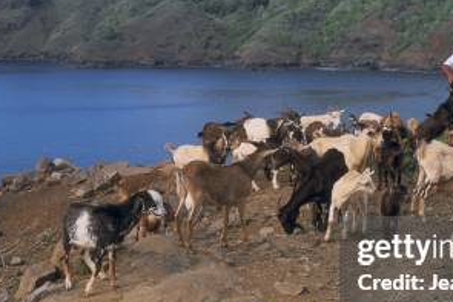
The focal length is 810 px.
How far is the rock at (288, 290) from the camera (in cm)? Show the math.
Edges: (273, 287), (308, 290)
Physical span ≈ 37.0 cm
Span in the image = √((308 − 273)² + (290 − 287)²) = 35 px
Distance from the camera = focal length × physical span / span in the image = 810 × 37.0 / 35 = 856.3 cm
